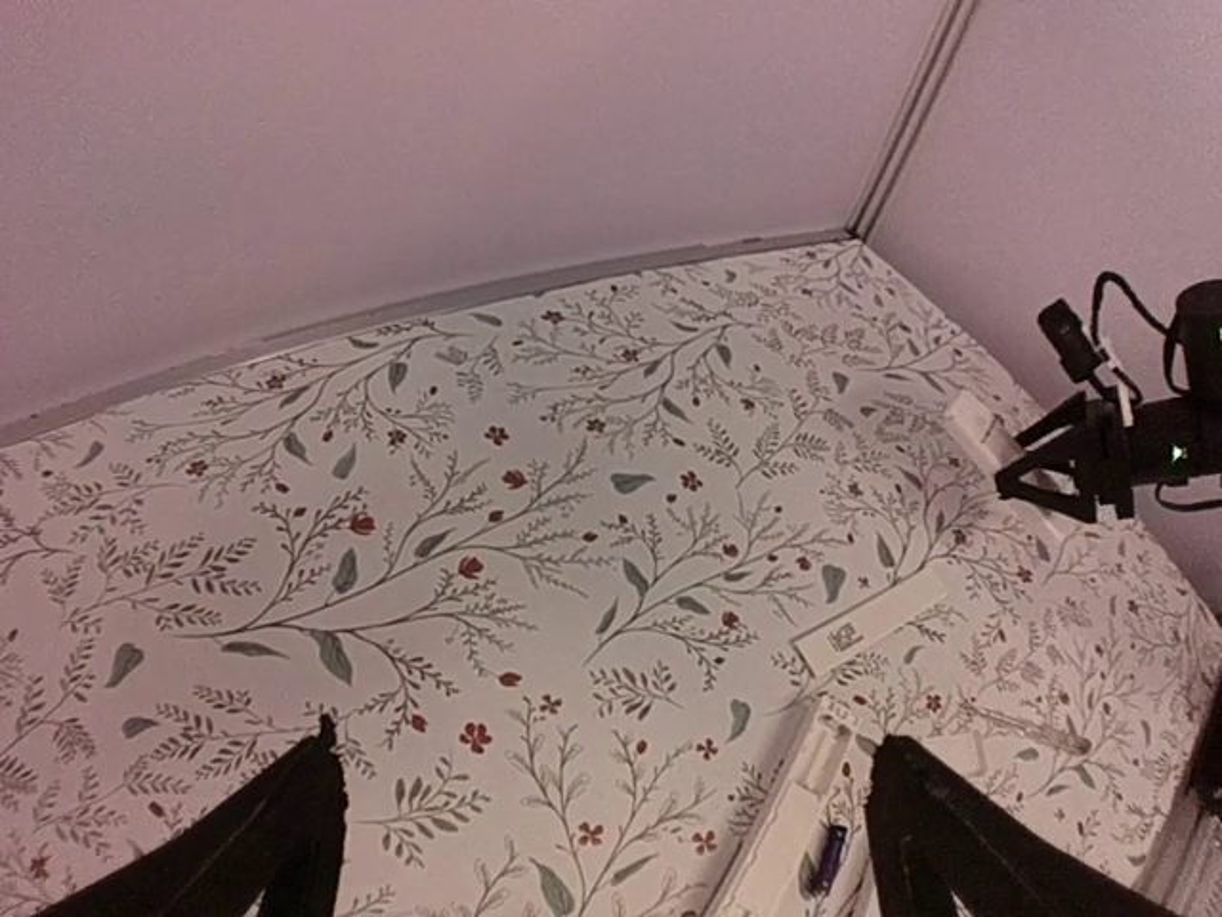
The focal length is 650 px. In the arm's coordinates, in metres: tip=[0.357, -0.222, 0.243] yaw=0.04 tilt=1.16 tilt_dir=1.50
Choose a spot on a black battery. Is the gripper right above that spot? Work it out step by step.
Black battery: pixel (829, 860)
Spot straight below the gripper: (487, 865)
Offset right in the image ≈ 0.186 m
Offset up in the image ≈ -0.002 m
Image right, in the arm's axes = (cos(yaw), sin(yaw)) = (cos(0.04), sin(0.04)) = (0.999, 0.040)
Image up, in the arm's axes = (-sin(yaw), cos(yaw)) = (-0.040, 0.999)
Move = offset right × image right + offset up × image up = 0.186 × (0.999, 0.040) + (-0.002) × (-0.040, 0.999) = (0.186, 0.005) m
Goal = tip + move = (0.357, -0.222) + (0.186, 0.005) = (0.543, -0.217) m
Distance to move = √(0.186² + 0.005²) = 0.186 m
Lined up (within 0.02 m)? 0.186 ≥ 0.02, so no
